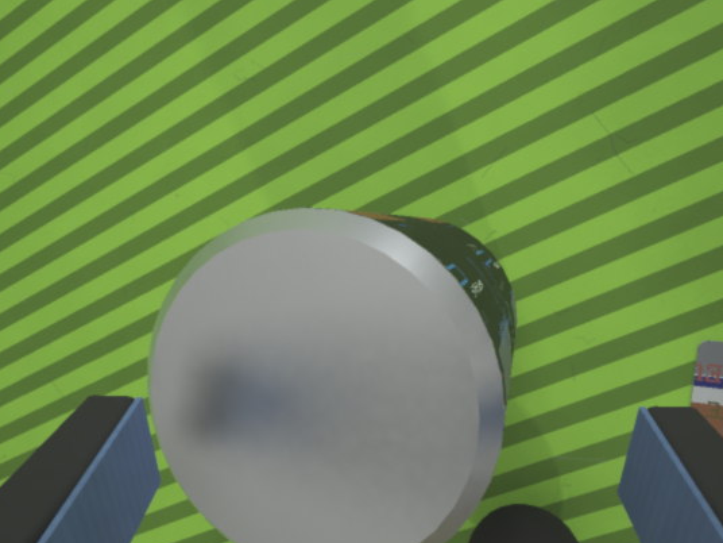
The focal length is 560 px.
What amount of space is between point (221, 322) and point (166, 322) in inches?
0.49

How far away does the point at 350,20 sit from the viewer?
0.208m

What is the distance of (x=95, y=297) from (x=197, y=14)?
0.419 feet

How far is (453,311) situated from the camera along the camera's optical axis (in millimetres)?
96

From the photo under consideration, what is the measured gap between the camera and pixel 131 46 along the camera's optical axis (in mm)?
236

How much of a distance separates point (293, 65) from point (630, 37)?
0.119 metres

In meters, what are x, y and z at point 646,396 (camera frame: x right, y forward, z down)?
(0.098, 0.188, 0.043)

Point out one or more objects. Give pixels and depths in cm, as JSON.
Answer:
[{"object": "can", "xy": [335, 385], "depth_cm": 10.2}]

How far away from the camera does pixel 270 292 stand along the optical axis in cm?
10.4

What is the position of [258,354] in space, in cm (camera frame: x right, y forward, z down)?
(-2.0, 10.6, 1.6)

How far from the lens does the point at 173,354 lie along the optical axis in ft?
0.366

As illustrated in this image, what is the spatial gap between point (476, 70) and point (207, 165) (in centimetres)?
11.2

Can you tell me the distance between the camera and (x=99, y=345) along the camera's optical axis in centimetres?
25.3

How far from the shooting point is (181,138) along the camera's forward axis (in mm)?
232

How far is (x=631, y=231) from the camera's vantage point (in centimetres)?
18.6
